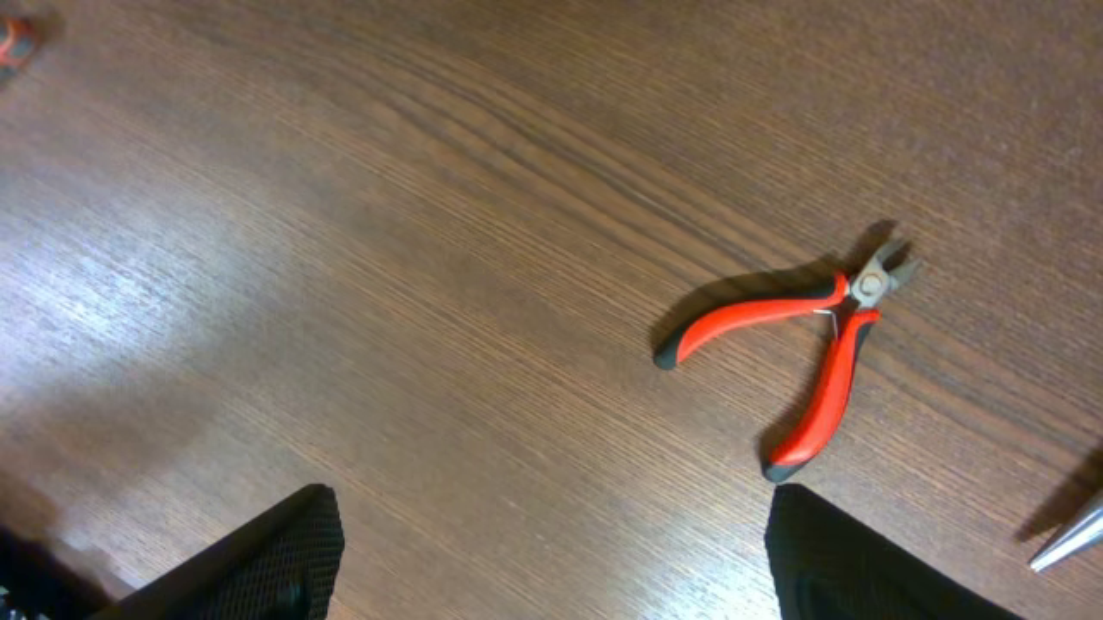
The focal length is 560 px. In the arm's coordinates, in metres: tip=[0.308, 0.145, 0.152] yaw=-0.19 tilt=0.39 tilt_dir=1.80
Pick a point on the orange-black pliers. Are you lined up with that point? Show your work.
Orange-black pliers: at (874, 283)
Spot straight below the gripper: (607, 360)
Error right in the image ≈ 0.108 m
Error up in the image ≈ 0.037 m
Image right, in the arm's axes = (cos(yaw), sin(yaw)) = (cos(-0.19), sin(-0.19)) = (0.982, -0.189)
Image up, in the arm's axes = (-sin(yaw), cos(yaw)) = (0.189, 0.982)
Move = error right × image right + error up × image up = 0.108 × (0.982, -0.189) + 0.037 × (0.189, 0.982) = (0.113, 0.016) m
Target = tip + move = (0.308, 0.145) + (0.113, 0.016) = (0.421, 0.161) m
Length of the move = √(0.113² + 0.016²) = 0.114 m
Lined up (within 0.02 m)? 0.114 ≥ 0.02, so no
